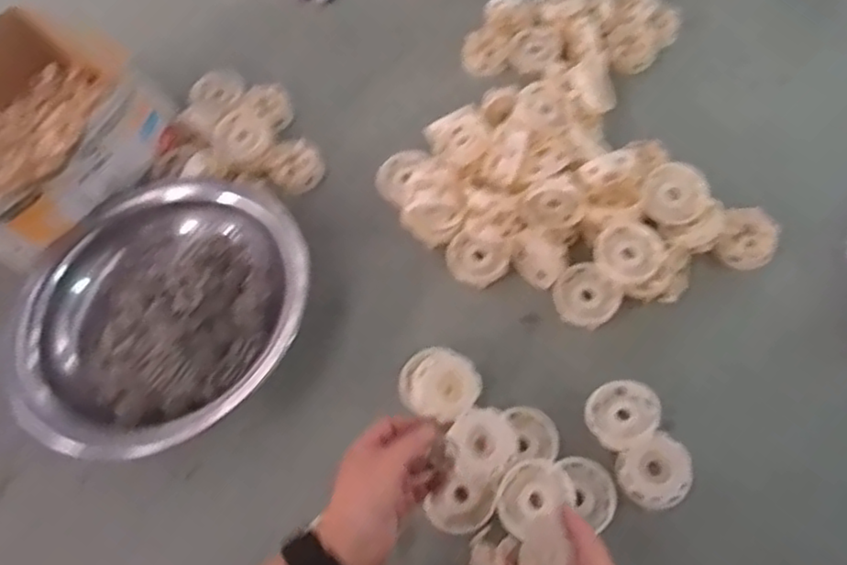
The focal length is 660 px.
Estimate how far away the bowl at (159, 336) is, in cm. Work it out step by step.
Opposite edges: (14, 316), (303, 316)
True size: about 30.9 cm
Apparent size = 303 - 14 = 289 px
Distance = focal length * true size / apparent size = 660 * 30.9 / 289 = 70.6 cm
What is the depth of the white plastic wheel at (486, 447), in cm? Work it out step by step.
Opposite edges: (446, 439), (518, 439)
True size: about 6.9 cm
Apparent size = 518 - 446 = 72 px
Distance = focal length * true size / apparent size = 660 * 6.9 / 72 = 63.2 cm
